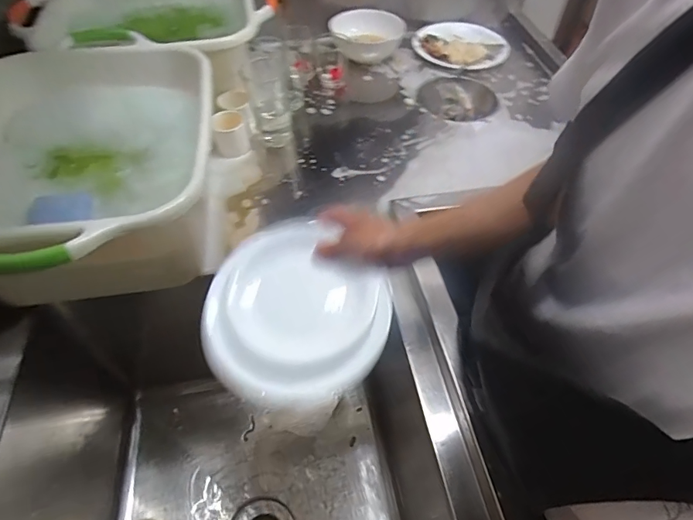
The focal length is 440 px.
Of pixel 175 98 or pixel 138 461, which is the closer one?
pixel 175 98

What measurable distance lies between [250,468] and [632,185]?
0.819m

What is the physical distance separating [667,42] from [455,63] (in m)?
0.907

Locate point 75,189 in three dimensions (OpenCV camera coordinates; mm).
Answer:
(-399, -103, 643)

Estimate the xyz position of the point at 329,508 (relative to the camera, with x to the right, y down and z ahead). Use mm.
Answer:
(-30, 450, 792)

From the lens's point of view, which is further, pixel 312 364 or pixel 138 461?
pixel 138 461

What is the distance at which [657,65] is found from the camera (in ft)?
0.664

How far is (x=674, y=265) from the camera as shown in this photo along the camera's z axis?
19.9 cm

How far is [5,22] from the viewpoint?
2.372 feet

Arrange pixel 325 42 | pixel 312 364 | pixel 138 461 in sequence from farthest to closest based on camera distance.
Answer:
1. pixel 325 42
2. pixel 138 461
3. pixel 312 364

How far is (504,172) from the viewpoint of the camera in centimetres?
85.3

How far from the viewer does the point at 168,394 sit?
2.924ft

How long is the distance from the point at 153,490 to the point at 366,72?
3.163 ft

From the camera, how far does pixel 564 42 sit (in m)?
1.332

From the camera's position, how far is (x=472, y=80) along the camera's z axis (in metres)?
0.975

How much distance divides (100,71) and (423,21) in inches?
30.00

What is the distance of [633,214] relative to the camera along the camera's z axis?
21.7cm

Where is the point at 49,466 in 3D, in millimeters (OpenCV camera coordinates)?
(-558, 388, 821)

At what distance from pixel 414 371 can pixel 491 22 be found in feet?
3.353

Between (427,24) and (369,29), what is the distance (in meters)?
0.160

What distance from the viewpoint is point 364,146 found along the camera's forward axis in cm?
85.1

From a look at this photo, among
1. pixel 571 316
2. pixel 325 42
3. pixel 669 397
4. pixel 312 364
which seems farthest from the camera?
pixel 325 42

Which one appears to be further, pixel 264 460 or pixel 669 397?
pixel 264 460
